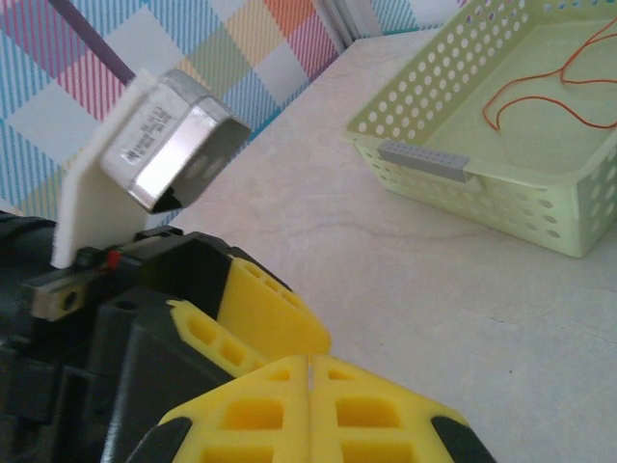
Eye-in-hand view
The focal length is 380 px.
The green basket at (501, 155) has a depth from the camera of thirteen inches.
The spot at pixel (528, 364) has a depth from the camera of nine inches.
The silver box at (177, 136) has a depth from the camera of five inches.
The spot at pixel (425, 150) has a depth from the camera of ten inches.
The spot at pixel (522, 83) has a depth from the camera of fifteen inches.
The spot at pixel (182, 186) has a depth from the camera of five inches.
